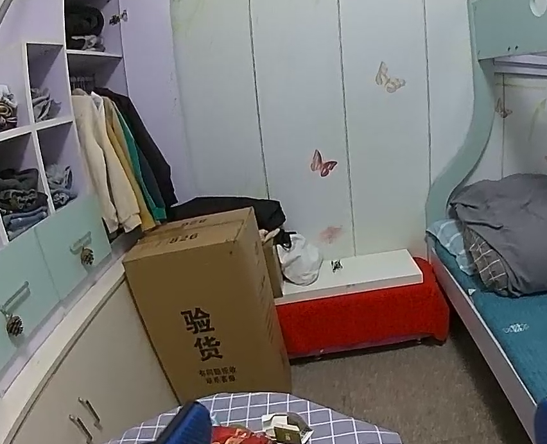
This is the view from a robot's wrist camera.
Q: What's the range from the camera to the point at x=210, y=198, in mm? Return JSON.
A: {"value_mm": 1855}
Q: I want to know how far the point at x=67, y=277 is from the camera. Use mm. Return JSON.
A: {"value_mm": 1125}
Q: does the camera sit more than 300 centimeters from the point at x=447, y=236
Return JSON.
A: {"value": false}
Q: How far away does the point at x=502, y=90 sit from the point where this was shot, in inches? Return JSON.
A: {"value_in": 63.8}
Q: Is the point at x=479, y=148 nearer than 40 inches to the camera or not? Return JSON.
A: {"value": false}
